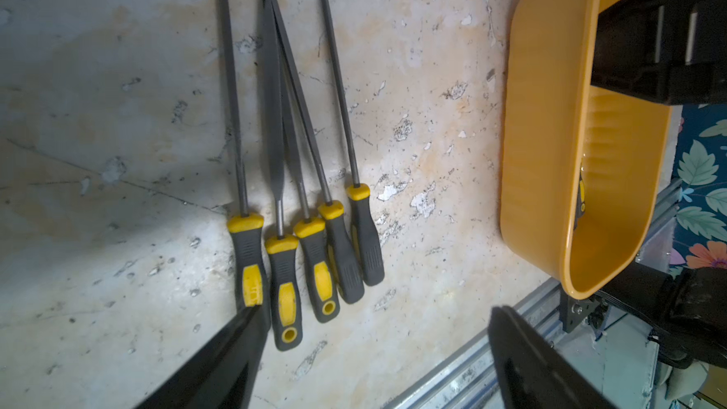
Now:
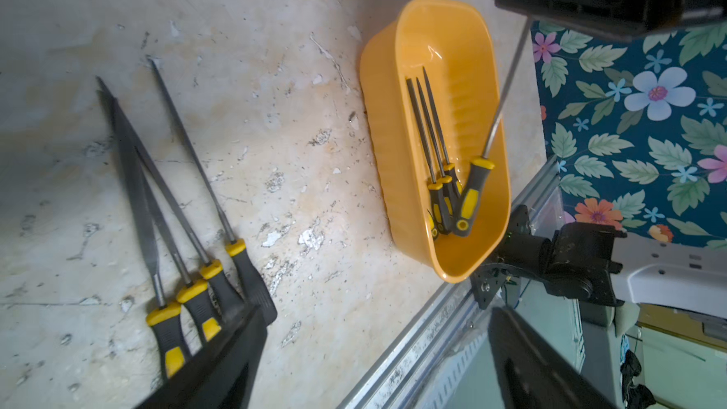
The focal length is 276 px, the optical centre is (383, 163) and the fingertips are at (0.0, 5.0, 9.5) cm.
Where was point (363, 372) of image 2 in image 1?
[439, 360]
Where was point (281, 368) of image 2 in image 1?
[369, 332]
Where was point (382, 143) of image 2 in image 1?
[518, 112]
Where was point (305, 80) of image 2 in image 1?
[454, 18]
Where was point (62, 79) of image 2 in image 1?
out of view
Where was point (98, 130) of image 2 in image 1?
[254, 23]
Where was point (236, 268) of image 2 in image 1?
[352, 215]
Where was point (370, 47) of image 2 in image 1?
out of view
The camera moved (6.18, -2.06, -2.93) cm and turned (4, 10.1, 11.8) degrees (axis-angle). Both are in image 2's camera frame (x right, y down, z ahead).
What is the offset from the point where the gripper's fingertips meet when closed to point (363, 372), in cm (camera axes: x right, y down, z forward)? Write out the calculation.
In image 1: (439, 360)
Lens distortion: small
Without the rotation = (439, 360) rotated by (-4, -10.1, -11.8) degrees = (433, 372)
Parallax in x = 433 - 363 = 70 px
Pixels from centre = 433 - 383 = 50 px
Depth = (focal length * move right - pixels from centre * move ahead) / parallax = (276 * 6.18 - 50 * (-2.93)) / 70 = (1705.68 - (-146.5)) / 70 = 1852.18 / 70 = 26.5 cm
Right of the camera ≈ -1.9 cm
Down from the camera ≈ 18.8 cm
Offset = (right, down, depth) - fingertips = (-1.9, 18.8, 26.5) - (0.0, 5.0, 9.5) = (-1.9, 13.8, 17.0) cm
Between the fingers? no
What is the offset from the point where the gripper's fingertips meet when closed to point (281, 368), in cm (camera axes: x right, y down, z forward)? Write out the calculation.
In image 1: (369, 332)
Lens distortion: small
Without the rotation = (369, 332) rotated by (-4, -10.1, -11.8) degrees = (357, 367)
Parallax in x = 357 - 281 = 76 px
Pixels from centre = 357 - 383 = -26 px
Depth = (focal length * move right - pixels from centre * move ahead) / parallax = (276 * 6.18 - (-26) * (-2.93)) / 76 = (1705.68 - 76.18) / 76 = 1629.5 / 76 = 21.4 cm
Right of the camera ≈ -7.9 cm
Down from the camera ≈ 14.9 cm
Offset = (right, down, depth) - fingertips = (-7.9, 14.9, 21.4) - (0.0, 5.0, 9.5) = (-7.9, 9.9, 11.9) cm
Between the fingers? no
